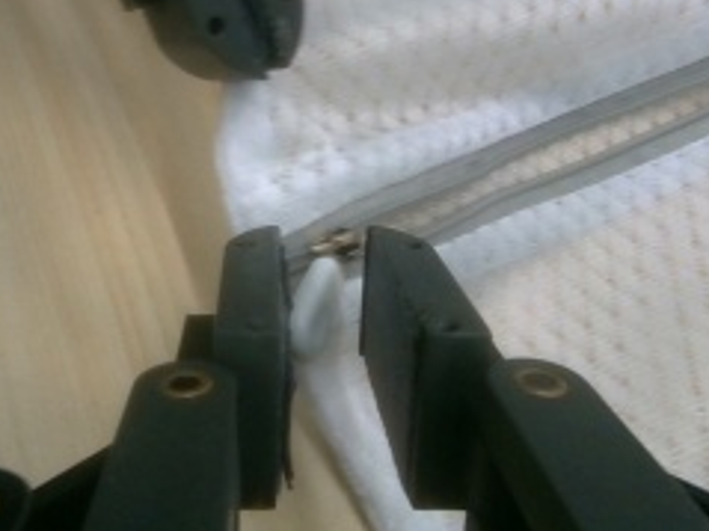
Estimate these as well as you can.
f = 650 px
Let me know the depth of the surface at column 639, row 143. Tell me briefly.
Answer:
That's 154 mm.
For the log: distance between the surface at column 550, row 381 and the surface at column 345, row 117? Tell me briefly.
Answer:
Looks like 81 mm.
Camera distance of the surface at column 152, row 407? Tell me briefly.
Answer:
60 mm.
Depth-wise, which is further back, the surface at column 550, row 381 or the surface at column 345, row 117? Tell me briefly.
Answer:
The surface at column 345, row 117 is the farther one.
